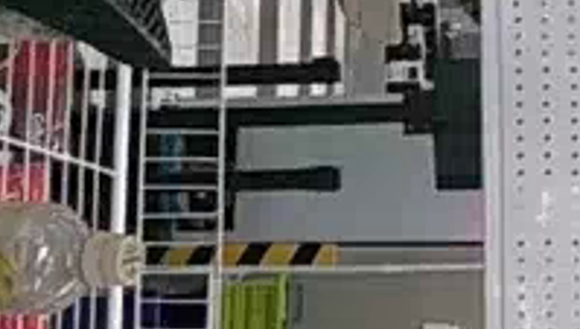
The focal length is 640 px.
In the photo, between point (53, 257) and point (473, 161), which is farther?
point (473, 161)

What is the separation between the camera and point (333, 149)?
7.885ft

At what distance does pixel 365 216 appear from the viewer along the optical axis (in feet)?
7.511

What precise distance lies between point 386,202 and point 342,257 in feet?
0.840

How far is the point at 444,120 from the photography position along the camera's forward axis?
58.16 inches

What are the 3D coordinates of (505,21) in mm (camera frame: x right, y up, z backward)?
(200, 135, -577)

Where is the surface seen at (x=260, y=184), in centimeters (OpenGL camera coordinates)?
(-7.5, -6.0, -186.2)

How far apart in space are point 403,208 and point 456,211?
190 millimetres

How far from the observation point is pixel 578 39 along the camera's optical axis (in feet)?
1.839

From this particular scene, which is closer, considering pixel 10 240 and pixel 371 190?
pixel 10 240

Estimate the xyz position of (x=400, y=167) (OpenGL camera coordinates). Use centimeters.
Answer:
(40.7, -0.9, -230.4)

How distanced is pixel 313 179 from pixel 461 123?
1.638ft

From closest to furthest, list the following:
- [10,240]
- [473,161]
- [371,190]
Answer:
1. [10,240]
2. [473,161]
3. [371,190]

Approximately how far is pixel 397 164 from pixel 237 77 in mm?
698

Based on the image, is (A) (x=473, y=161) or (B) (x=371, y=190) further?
(B) (x=371, y=190)

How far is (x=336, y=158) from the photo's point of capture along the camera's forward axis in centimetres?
238.6

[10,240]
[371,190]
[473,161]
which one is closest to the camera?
[10,240]

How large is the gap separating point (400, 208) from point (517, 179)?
5.694ft

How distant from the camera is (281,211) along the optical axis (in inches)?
93.75

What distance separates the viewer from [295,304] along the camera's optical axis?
202.7cm

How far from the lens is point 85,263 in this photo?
1.245 ft

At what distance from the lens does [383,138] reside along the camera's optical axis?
2360 millimetres

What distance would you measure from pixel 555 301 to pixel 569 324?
24 millimetres
